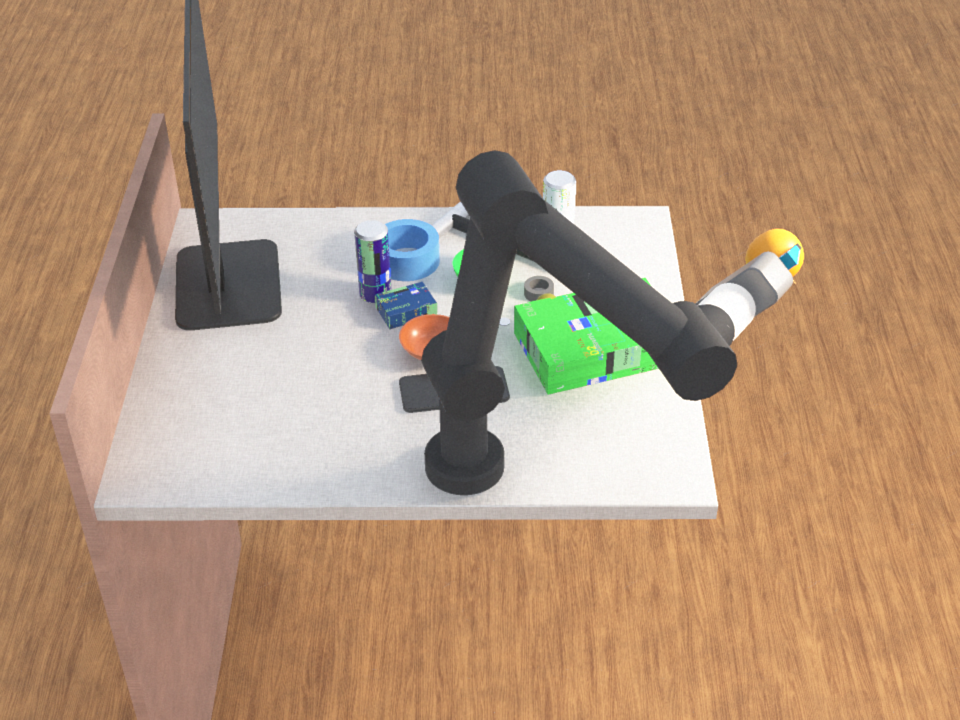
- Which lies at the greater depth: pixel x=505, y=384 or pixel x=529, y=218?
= pixel x=505, y=384
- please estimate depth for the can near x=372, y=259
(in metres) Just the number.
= 2.23
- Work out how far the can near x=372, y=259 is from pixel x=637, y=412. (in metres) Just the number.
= 0.49
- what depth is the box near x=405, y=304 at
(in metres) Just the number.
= 2.25
